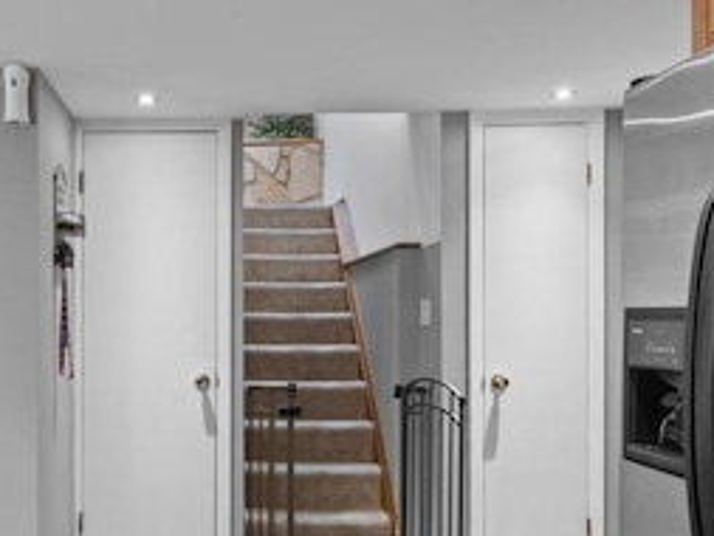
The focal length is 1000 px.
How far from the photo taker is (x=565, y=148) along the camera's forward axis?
4.87 m

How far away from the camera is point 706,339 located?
2057 mm

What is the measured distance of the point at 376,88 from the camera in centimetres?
423

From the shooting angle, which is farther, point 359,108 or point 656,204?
point 359,108

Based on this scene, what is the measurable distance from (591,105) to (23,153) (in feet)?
8.40

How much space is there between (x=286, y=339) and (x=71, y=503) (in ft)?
7.67

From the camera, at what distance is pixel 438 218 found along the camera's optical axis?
15.9ft

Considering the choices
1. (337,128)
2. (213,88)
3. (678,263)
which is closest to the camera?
(678,263)

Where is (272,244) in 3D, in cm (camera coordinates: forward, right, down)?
(740, -64, -18)

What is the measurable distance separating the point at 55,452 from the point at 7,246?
928 millimetres

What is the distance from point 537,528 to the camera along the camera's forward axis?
15.6 feet

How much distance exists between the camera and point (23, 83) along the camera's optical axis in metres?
3.52

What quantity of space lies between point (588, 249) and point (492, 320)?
0.54 meters

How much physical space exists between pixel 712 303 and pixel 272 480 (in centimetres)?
340

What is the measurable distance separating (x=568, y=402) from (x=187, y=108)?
2189 mm

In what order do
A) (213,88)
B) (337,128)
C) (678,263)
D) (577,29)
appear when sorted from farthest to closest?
(337,128) > (213,88) > (577,29) > (678,263)

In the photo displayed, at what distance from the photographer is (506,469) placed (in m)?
4.74

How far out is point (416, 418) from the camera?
5.24 meters

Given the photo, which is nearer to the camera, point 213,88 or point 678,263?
point 678,263

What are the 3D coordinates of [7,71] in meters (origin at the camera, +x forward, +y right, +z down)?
(3.49, -1.27, -0.72)

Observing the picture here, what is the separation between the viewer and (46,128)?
3.82 metres

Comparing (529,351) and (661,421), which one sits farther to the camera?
(529,351)

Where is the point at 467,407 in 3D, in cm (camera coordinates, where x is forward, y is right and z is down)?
(472, 48, 64)
